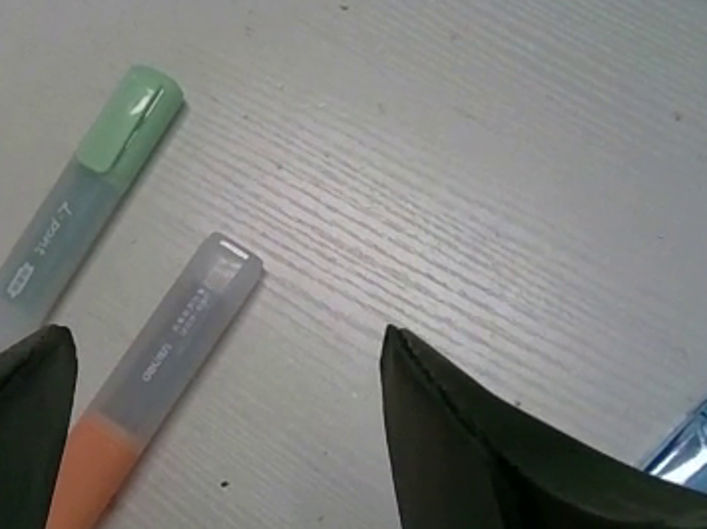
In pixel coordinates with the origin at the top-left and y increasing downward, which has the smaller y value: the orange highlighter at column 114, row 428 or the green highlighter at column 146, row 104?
the green highlighter
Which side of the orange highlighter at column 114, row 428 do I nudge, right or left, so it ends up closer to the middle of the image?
left
